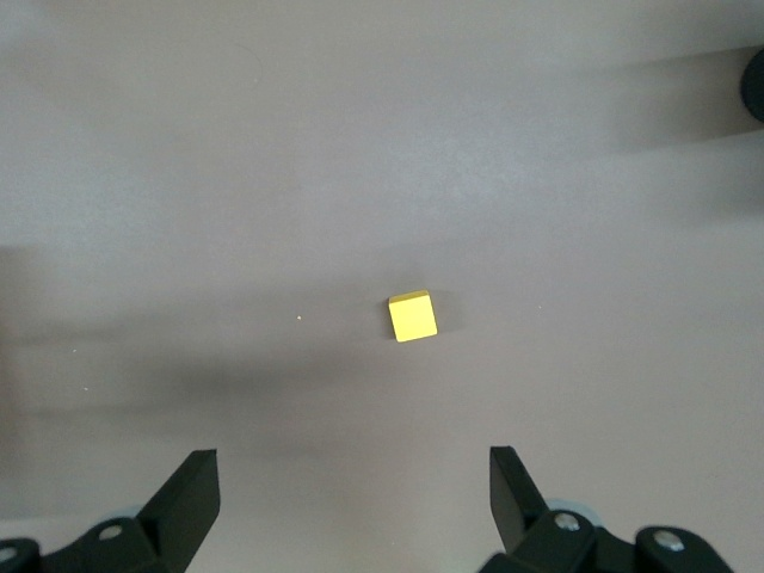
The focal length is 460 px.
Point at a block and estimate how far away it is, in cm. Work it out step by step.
Position in the image: (412, 315)
Edge pixels: (408, 294), (417, 338)
Span in the image = sqrt((417 - 408)**2 + (338 - 294)**2) = 45 px
Real span ~ 5.5 cm
Depth = focal length * real span / span in the image = 460 * 5.5 / 45 = 56.2 cm
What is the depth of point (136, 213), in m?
0.593
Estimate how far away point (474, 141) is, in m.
0.564
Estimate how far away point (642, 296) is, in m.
0.585
